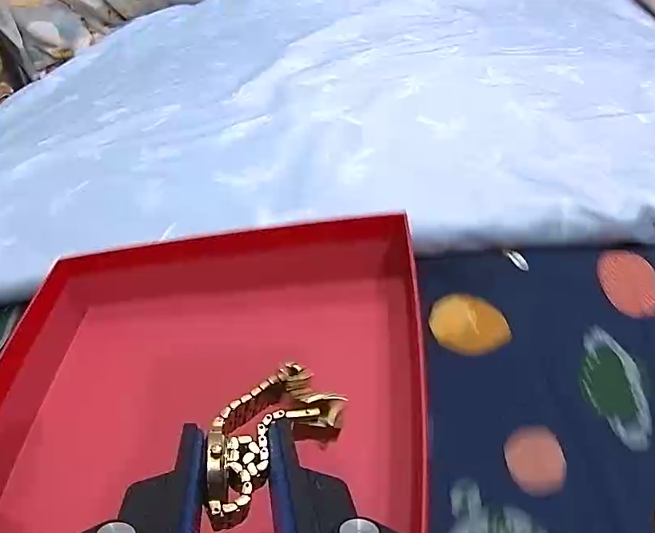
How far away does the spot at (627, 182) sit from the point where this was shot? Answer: Close to 29.6 centimeters.
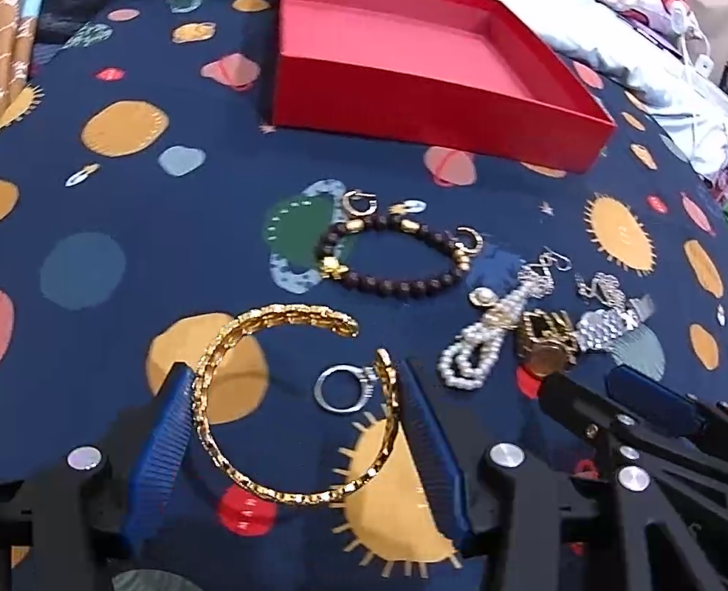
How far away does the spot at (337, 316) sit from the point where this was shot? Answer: Close to 13.5 centimeters.
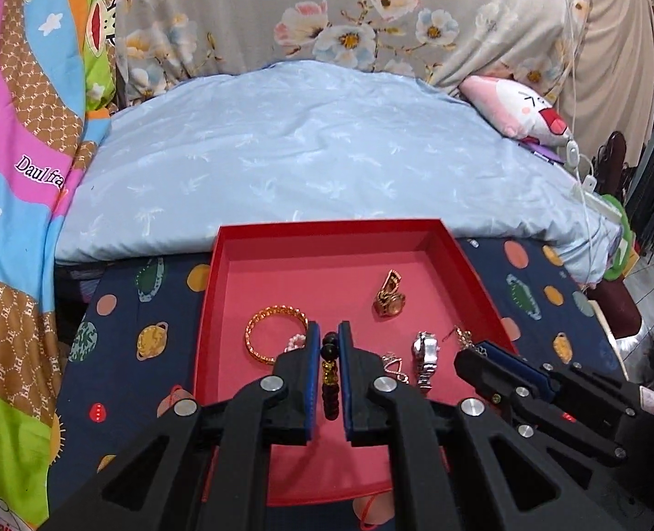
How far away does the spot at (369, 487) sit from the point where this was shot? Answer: Close to 15.6 centimeters.
